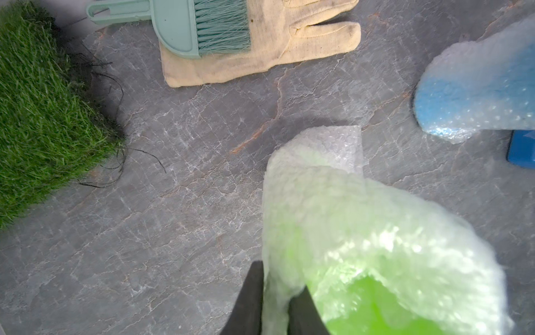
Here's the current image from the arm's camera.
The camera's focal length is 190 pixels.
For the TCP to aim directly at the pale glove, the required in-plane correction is 2 cm to the right and 11 cm up.
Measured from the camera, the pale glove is 23 cm away.
